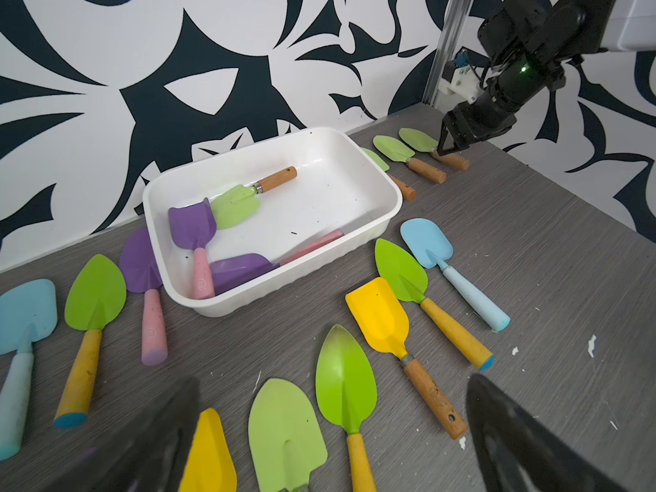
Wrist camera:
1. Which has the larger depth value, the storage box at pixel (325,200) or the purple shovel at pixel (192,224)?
The storage box is deeper.
